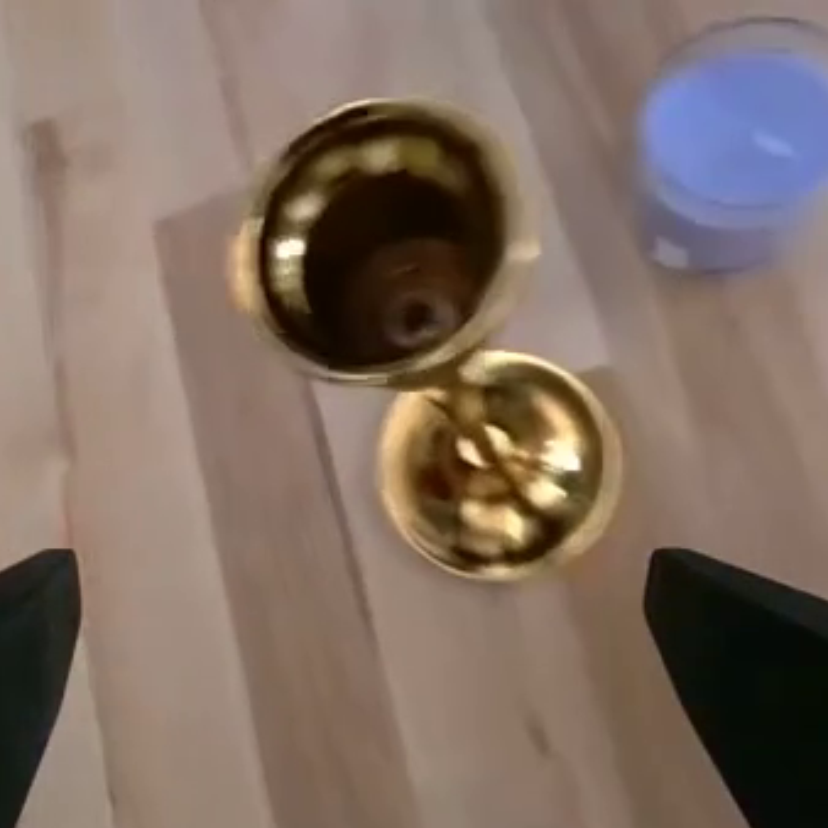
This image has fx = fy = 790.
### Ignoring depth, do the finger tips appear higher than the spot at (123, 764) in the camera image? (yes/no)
Yes

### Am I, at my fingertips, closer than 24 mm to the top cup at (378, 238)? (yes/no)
No

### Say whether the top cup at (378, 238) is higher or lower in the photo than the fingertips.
Higher

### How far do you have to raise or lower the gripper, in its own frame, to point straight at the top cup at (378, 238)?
45 mm up

